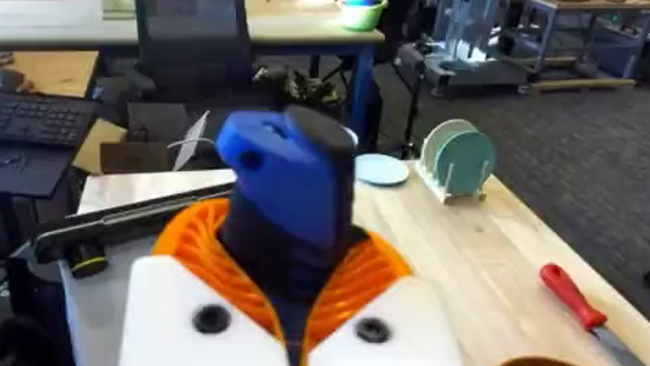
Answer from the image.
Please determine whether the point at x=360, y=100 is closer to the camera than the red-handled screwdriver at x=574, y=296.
No
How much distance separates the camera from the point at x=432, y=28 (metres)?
3.827m
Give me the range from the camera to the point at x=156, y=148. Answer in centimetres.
106.0cm
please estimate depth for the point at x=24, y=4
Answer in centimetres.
221.7cm
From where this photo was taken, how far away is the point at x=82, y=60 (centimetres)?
163.0cm
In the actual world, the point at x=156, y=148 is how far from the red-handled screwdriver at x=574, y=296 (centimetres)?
81.2cm
